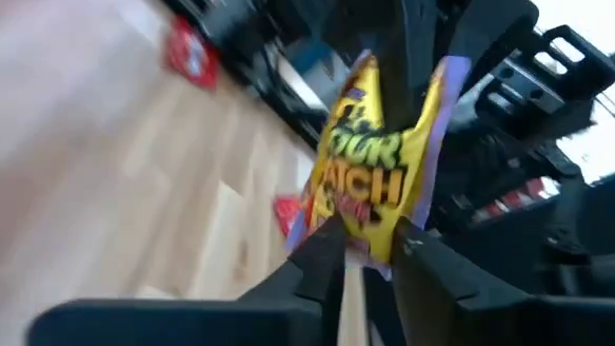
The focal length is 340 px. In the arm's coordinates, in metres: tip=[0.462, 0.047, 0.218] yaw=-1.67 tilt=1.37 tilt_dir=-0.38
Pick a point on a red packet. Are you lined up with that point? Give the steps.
Red packet: at (191, 52)
Going straight down, the gripper lands at: (370, 234)
Gap right in the picture ≈ -0.060 m
Gap up in the picture ≈ 0.361 m
Picture right, in the arm's axes = (cos(yaw), sin(yaw)) = (cos(-1.67), sin(-1.67)) = (-0.099, -0.995)
Picture up, in the arm's axes = (-sin(yaw), cos(yaw)) = (0.995, -0.099)
Move = gap right × picture right + gap up × picture up = -0.060 × (-0.099, -0.995) + 0.361 × (0.995, -0.099) = (0.365, 0.024) m
New position = tip + move = (0.462, 0.047) + (0.365, 0.024) = (0.827, 0.071) m
Length of the move = √(0.365² + 0.024²) = 0.366 m
Lined up (within 0.02 m)? 0.366 ≥ 0.02, so no
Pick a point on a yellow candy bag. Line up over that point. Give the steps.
Yellow candy bag: at (371, 181)
Going straight down, the gripper lands at: (370, 234)
Gap right in the picture ≈ -0.014 m
Gap up in the picture ≈ 0.007 m
Picture right, in the arm's axes = (cos(yaw), sin(yaw)) = (cos(-1.67), sin(-1.67)) = (-0.099, -0.995)
Picture up, in the arm's axes = (-sin(yaw), cos(yaw)) = (0.995, -0.099)
Move = gap right × picture right + gap up × picture up = -0.014 × (-0.099, -0.995) + 0.007 × (0.995, -0.099) = (0.008, 0.013) m
New position = tip + move = (0.462, 0.047) + (0.008, 0.013) = (0.470, 0.060) m
Length of the move = √(0.008² + 0.013²) = 0.015 m
Lined up already (within 0.02 m)? 0.015 < 0.02, so yes
